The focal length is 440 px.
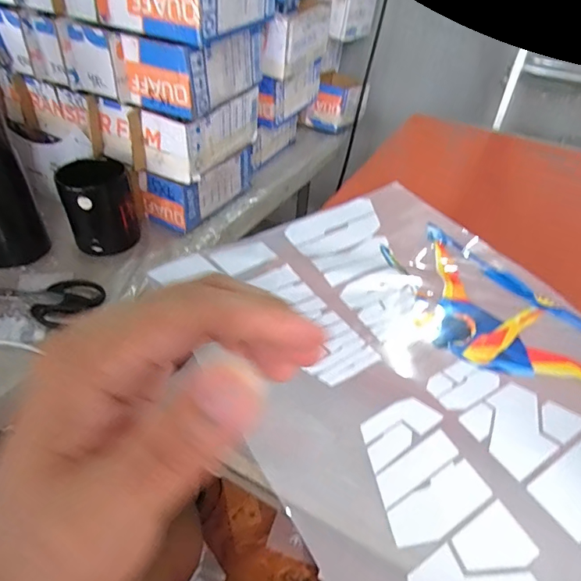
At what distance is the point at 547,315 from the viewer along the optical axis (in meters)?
0.333

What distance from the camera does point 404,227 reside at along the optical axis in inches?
16.17

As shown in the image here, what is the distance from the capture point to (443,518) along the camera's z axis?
0.234 meters

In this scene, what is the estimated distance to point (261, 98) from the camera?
659mm

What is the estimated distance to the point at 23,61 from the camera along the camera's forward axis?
1.861ft

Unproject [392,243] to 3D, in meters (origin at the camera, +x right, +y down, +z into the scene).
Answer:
(0.091, -0.042, 0.396)

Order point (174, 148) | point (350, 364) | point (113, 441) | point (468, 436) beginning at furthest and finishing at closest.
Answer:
point (174, 148) → point (350, 364) → point (468, 436) → point (113, 441)

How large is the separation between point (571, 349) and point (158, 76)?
473 millimetres

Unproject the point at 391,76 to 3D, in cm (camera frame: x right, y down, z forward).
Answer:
(21.3, -45.1, 93.5)

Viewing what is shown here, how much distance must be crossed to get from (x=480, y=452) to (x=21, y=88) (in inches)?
27.68

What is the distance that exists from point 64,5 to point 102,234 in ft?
0.847

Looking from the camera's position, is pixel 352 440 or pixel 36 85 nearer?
pixel 352 440

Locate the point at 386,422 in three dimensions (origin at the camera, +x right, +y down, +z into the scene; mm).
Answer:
(58, 80, 270)

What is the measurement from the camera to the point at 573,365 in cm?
30.2

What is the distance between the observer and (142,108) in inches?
20.80

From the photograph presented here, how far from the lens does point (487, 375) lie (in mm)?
291

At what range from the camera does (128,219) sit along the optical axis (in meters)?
0.570

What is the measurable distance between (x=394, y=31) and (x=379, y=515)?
2.956ft

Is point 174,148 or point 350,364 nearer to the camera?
point 350,364

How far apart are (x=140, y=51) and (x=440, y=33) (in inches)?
24.93

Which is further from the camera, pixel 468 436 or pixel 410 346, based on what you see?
pixel 410 346

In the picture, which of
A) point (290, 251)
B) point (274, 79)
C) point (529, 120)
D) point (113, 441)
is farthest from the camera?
point (529, 120)

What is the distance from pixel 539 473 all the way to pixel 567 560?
41mm
